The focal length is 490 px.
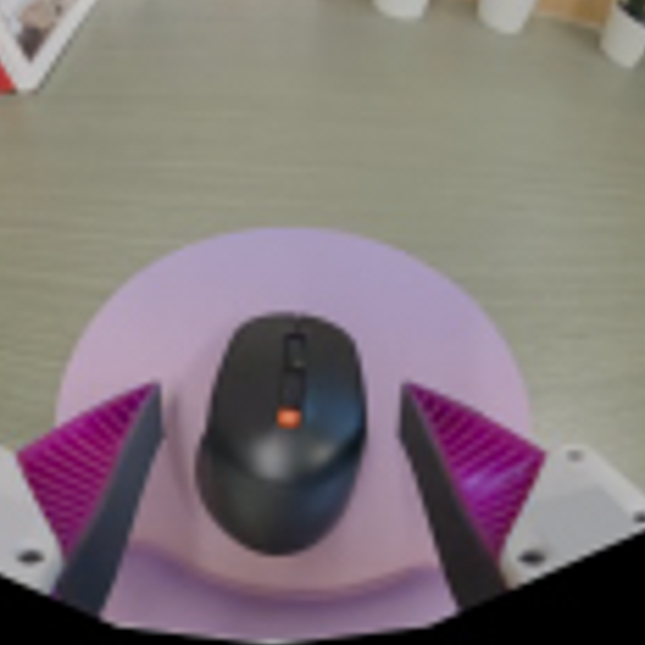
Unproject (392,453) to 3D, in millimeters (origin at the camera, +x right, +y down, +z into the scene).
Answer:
(33, 63, 224)

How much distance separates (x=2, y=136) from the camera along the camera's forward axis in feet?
0.90

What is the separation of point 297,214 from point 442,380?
123 mm

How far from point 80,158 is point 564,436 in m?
0.34

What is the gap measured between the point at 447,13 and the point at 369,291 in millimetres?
305

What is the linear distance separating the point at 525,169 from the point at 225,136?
207mm

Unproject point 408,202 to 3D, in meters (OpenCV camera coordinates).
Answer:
(0.053, -0.070, 0.284)

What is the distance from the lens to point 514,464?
11.1cm

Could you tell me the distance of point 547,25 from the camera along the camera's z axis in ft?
1.29

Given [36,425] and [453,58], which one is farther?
[453,58]

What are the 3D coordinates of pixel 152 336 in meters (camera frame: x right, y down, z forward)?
(-0.083, 0.009, 0.233)

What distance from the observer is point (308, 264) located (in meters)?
0.26

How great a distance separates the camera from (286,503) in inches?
6.56

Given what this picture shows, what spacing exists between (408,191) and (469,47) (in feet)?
0.60

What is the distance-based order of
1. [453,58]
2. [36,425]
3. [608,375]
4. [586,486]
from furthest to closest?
[453,58]
[608,375]
[36,425]
[586,486]

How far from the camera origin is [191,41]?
0.33 m

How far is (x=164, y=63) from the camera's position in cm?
31.4

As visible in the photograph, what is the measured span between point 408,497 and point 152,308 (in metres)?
0.16

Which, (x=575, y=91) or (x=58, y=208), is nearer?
(x=58, y=208)

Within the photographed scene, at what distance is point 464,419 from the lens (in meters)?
0.14

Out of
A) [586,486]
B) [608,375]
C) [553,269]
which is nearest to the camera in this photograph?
[586,486]

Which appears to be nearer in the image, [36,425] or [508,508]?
[508,508]

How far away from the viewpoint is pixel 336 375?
0.18 metres
